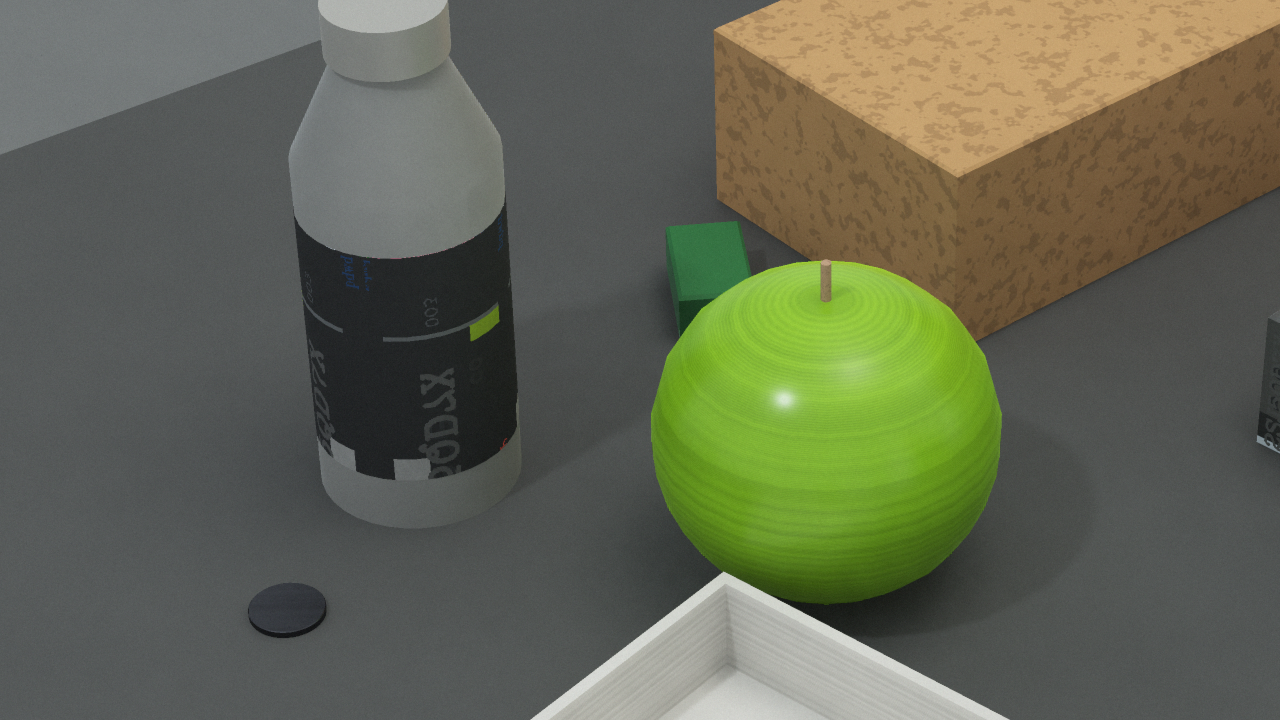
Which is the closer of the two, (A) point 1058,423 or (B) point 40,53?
(A) point 1058,423

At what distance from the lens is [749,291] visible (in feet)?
2.687

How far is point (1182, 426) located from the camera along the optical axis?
35.13 inches

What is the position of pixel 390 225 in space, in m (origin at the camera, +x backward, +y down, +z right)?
(-0.815, -0.031, -0.058)

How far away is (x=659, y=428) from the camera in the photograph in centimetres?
81.9

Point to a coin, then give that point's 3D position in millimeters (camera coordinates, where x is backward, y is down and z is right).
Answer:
(287, 610), at (-840, 60, -84)

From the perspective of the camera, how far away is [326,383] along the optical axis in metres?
0.853

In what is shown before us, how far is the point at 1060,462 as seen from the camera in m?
0.882

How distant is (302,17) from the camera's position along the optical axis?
107.16 inches

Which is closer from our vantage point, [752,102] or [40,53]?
[752,102]

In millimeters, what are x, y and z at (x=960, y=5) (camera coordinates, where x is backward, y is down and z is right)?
(-956, -97, 87)

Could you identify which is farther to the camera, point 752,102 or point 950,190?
point 752,102

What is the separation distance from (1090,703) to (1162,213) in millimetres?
190

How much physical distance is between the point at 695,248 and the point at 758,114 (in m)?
0.042

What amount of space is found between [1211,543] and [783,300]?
0.128 m

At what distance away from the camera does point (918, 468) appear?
79.5 cm

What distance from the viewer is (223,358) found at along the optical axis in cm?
92.9

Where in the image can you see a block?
(703, 265)

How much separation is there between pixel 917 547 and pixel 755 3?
0.309 metres
